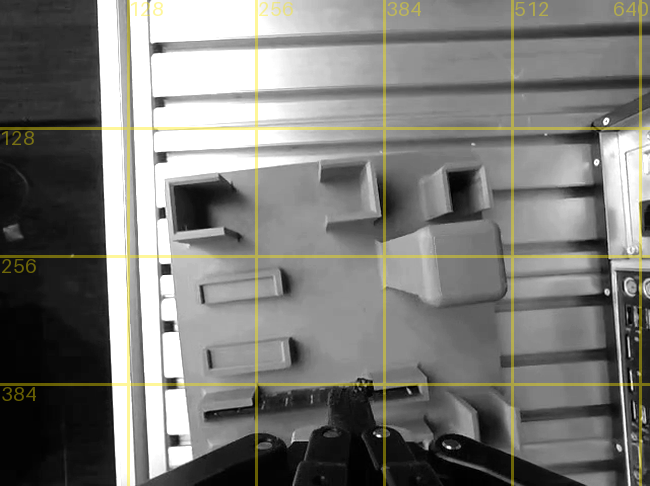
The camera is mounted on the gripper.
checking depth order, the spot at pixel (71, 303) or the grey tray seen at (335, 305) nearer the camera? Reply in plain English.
Looks like the grey tray seen at (335, 305).
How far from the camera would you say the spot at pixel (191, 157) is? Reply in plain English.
28.5 centimetres.
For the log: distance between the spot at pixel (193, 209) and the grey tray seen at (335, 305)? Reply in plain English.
About 11.5 centimetres.
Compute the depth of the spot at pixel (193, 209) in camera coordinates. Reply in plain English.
Maybe 26.7 centimetres.
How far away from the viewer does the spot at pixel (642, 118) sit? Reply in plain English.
It's 25.7 centimetres away.
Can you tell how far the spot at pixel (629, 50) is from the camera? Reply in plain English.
Its depth is about 29.3 centimetres.
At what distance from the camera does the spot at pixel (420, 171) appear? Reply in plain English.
Around 28.1 centimetres.
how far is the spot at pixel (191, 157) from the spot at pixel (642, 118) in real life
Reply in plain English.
Best guess: 30.2 centimetres.
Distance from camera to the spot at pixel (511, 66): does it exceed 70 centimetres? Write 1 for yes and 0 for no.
0
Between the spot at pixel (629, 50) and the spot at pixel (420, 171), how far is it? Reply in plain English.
I'd say 18.3 centimetres.
